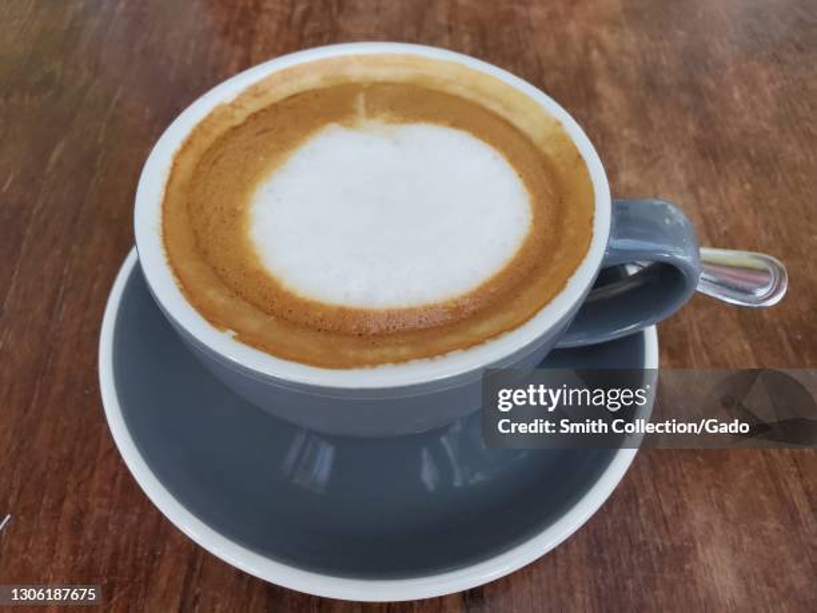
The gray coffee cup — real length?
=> 12.1 centimeters.
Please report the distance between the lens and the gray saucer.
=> 27.2 centimeters.
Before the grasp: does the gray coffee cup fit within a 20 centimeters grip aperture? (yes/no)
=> Yes.
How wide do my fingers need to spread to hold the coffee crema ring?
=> 10.4 centimeters.
